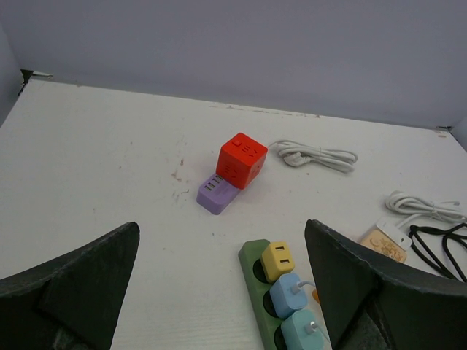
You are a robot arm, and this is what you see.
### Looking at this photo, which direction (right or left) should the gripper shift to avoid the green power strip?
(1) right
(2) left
2

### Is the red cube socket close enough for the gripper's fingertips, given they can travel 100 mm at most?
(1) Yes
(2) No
2

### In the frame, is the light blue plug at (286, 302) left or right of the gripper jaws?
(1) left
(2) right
2

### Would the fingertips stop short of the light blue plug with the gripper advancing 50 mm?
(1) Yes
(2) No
2

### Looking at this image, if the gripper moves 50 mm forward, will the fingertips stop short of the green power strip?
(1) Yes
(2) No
1

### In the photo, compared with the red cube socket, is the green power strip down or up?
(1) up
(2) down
2

